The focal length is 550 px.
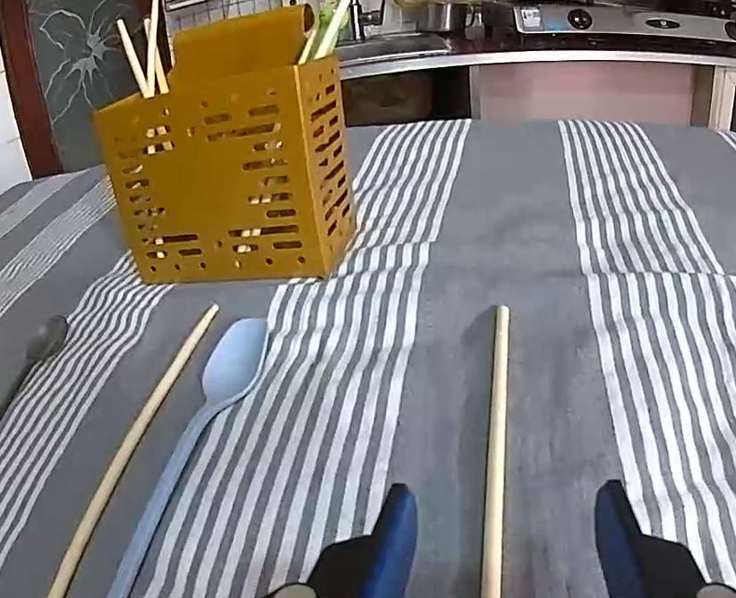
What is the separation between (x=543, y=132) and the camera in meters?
0.509

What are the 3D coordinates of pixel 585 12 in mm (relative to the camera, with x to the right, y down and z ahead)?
(434, -644, 1028)

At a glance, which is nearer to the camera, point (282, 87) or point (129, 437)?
point (129, 437)

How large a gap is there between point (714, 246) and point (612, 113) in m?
0.992

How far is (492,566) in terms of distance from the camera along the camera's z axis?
158mm

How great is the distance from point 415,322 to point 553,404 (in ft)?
0.293

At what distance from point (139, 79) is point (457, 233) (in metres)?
0.261

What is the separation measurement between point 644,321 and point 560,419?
0.255ft

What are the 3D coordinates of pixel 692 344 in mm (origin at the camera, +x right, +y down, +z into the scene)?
(151, 20, 227)

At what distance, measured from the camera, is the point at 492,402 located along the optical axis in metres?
0.221

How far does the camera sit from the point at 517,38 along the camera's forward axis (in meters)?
1.118

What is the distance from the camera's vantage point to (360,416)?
0.773ft

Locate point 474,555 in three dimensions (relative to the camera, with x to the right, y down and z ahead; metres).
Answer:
(0.033, 0.085, 0.167)

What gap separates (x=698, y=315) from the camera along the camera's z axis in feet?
0.784

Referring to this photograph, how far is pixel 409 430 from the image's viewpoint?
224 mm

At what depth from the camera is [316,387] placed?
0.845ft

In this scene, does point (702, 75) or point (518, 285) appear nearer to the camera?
point (518, 285)

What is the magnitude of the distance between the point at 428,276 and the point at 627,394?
0.450 feet

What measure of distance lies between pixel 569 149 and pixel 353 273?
0.825ft

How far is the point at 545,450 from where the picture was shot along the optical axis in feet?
0.649

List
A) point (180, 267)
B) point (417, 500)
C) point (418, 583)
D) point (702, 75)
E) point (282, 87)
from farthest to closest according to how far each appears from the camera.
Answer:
point (702, 75) > point (180, 267) > point (282, 87) > point (417, 500) > point (418, 583)

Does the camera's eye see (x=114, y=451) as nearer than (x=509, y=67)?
Yes

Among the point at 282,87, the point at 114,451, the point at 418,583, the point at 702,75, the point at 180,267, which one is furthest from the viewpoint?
the point at 702,75
